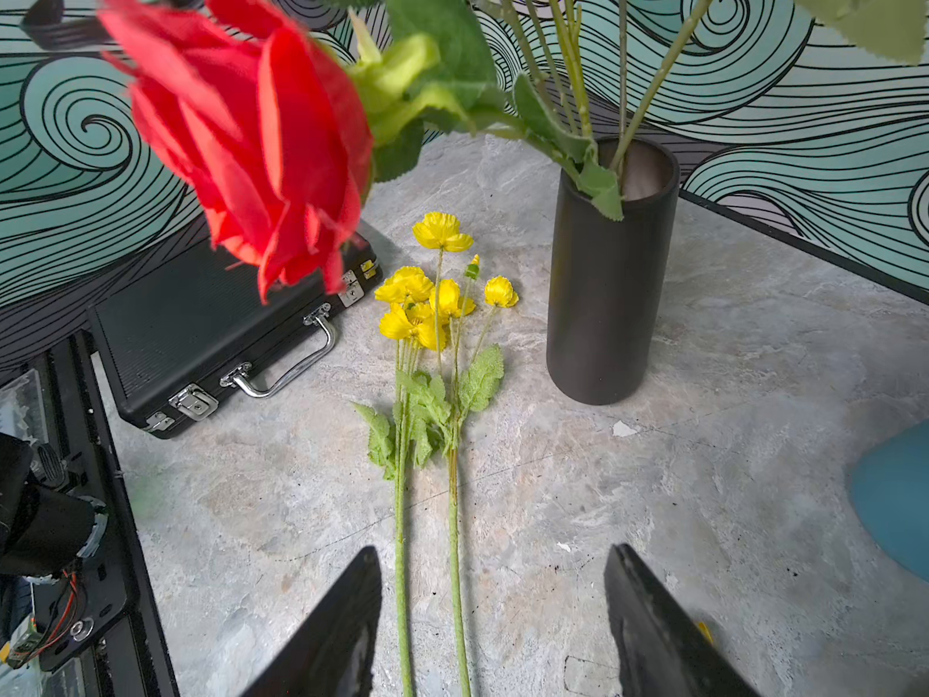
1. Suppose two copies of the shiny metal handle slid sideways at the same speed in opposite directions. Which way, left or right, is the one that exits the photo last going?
right
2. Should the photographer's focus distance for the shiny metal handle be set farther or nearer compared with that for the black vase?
farther
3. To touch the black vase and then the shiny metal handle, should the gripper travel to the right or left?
left
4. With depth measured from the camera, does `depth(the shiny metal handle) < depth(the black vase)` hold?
no
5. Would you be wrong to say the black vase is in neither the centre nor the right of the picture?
yes
